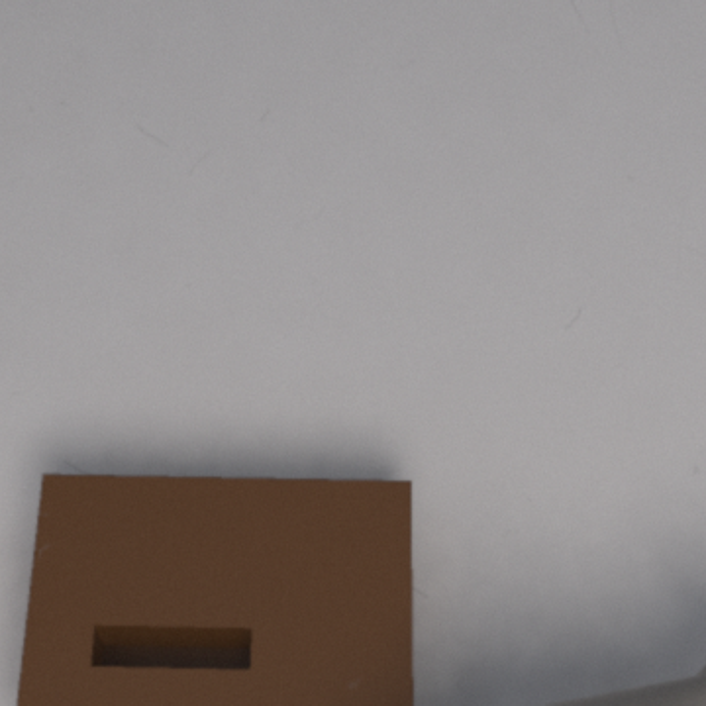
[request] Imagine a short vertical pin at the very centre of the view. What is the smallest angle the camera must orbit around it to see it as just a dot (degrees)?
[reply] Around 28°.
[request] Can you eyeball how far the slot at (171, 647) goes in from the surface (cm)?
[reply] Around 1.6 cm.
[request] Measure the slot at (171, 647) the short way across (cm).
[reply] Around 1.0 cm.
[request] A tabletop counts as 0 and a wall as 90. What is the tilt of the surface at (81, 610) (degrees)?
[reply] Around 0°.
